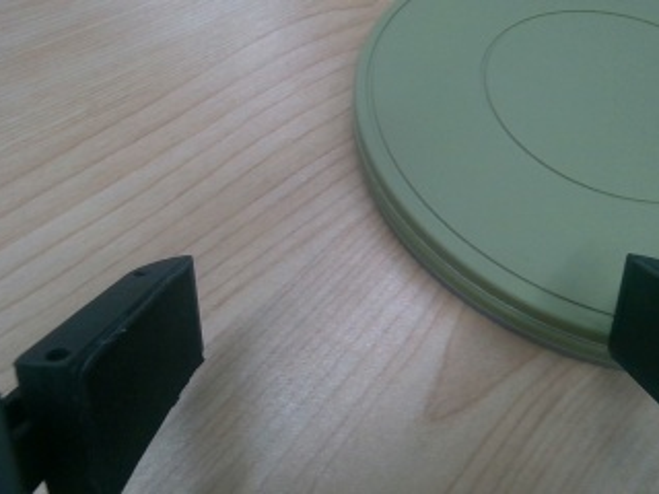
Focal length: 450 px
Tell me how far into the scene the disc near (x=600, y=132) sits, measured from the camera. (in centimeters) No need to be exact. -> About 12 cm.
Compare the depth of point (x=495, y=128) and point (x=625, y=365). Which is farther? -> Point (x=495, y=128).
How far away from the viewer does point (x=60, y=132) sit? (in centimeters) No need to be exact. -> About 15 cm.
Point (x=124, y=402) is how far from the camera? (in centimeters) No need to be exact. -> About 7 cm.
